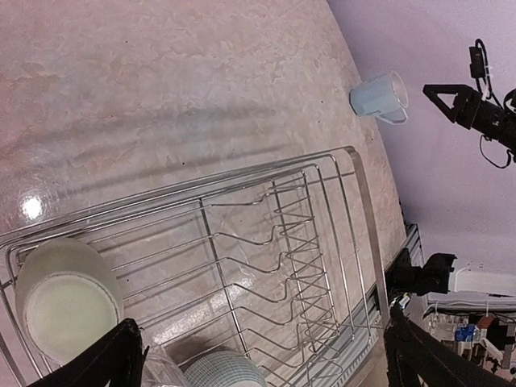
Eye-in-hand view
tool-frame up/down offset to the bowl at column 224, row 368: down: 188 millimeters
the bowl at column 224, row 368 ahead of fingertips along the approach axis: 89 millimeters
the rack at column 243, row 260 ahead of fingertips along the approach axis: 217 millimeters
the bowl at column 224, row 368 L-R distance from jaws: left: 36 millimeters
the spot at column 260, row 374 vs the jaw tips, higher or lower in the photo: lower
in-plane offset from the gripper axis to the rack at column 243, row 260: left: 20 millimeters, then down: 142 millimeters
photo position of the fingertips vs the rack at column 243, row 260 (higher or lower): lower
